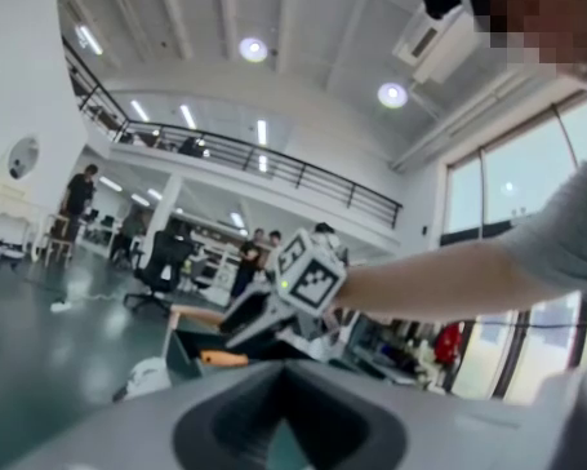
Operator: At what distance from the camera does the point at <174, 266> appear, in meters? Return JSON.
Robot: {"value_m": 1.98}
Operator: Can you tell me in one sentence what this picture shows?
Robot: A wide-angle view of a bright, high-ceilinged workspace with a railed upper level, where a person's arm reaches in from the right and several people stand in the background.
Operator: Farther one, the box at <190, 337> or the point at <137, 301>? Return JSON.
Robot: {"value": "point at <137, 301>"}
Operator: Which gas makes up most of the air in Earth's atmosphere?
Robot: Nitrogen
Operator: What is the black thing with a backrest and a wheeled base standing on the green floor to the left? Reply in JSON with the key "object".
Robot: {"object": "office chair"}
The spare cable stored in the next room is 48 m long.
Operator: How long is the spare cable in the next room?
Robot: 48 m
